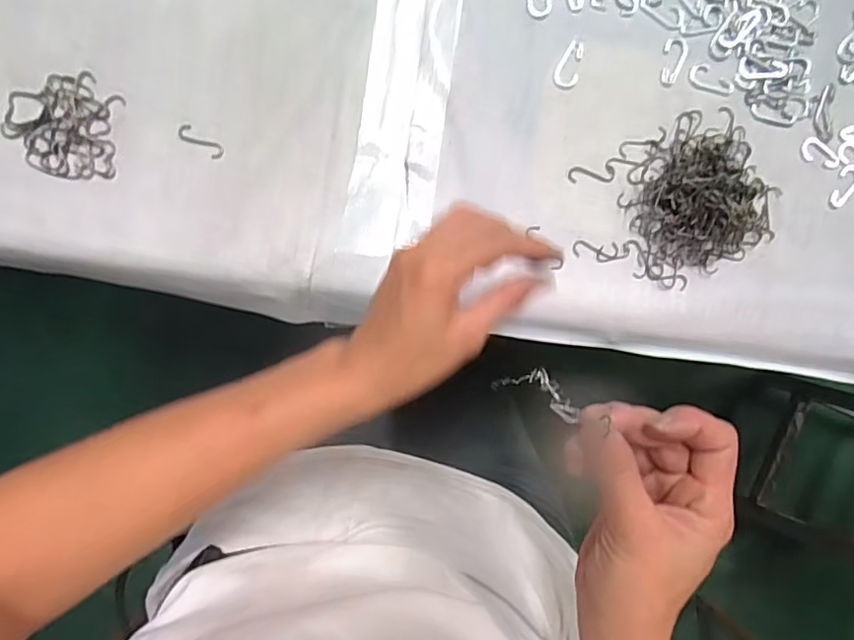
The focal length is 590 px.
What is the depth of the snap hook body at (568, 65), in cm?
45.0
